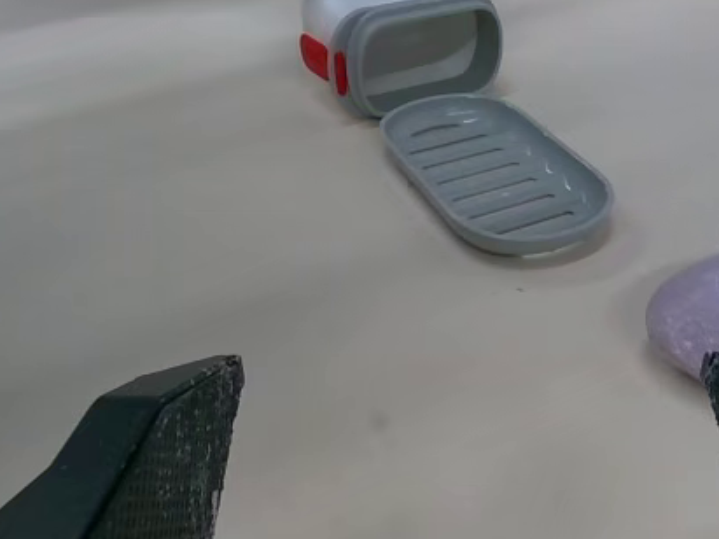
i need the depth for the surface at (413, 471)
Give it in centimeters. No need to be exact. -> 14 centimeters
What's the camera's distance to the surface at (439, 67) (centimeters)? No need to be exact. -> 29 centimeters
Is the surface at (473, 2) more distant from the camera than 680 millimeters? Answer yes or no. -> No
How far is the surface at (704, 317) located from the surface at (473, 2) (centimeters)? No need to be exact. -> 17 centimeters
